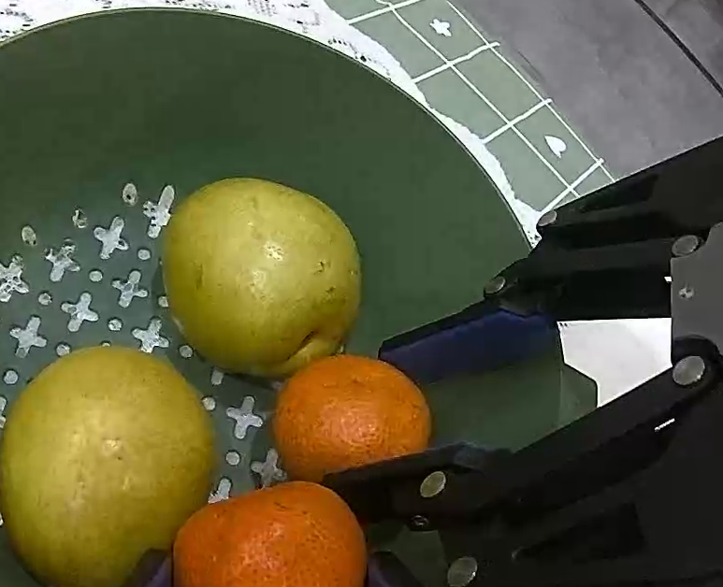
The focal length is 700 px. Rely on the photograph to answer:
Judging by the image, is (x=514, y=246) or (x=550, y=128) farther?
(x=550, y=128)

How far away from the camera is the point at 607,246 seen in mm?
176

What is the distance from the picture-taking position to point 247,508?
135mm

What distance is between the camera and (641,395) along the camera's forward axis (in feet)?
0.427

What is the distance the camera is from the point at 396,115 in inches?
9.19

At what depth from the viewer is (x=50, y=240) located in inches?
9.11

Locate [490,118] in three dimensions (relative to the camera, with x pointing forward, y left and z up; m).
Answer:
(0.391, -0.075, 0.102)

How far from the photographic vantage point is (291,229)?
20.8cm

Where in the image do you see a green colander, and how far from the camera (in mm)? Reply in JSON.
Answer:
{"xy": [50, 89], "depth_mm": 192}

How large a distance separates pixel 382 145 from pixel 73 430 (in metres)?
0.142

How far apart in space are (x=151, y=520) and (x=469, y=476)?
2.97 inches

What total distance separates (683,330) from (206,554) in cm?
10.6

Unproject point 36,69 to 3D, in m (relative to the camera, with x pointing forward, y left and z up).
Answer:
(0.184, 0.093, 0.070)

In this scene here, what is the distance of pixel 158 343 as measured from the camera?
23.9 centimetres

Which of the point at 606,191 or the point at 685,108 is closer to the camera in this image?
the point at 606,191

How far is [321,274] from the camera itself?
210mm

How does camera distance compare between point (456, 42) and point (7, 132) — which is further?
point (456, 42)

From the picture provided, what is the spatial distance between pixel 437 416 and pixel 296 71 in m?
0.125
